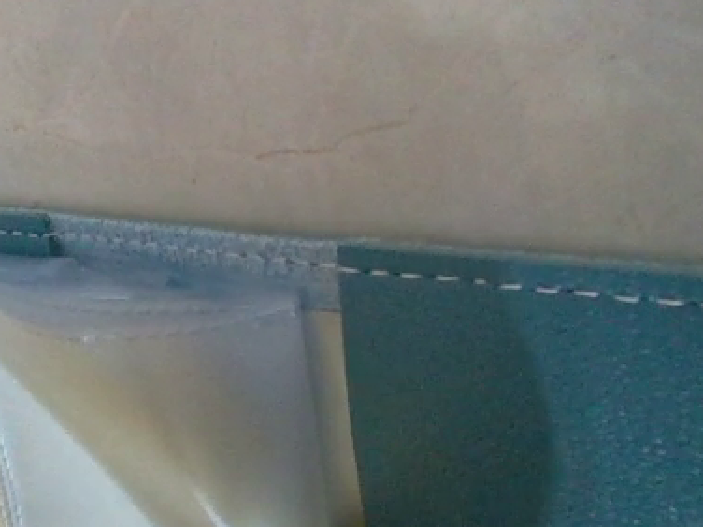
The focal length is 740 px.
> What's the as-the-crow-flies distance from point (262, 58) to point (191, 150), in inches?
0.6 inches
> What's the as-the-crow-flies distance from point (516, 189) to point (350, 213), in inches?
0.7 inches
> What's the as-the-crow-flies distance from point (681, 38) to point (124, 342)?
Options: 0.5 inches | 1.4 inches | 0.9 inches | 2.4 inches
2.4 inches
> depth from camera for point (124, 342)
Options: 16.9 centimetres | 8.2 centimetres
8.2 centimetres
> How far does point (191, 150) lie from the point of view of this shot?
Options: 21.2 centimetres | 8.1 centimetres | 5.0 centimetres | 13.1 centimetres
8.1 centimetres
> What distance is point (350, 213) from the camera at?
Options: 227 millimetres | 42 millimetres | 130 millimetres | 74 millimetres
74 millimetres
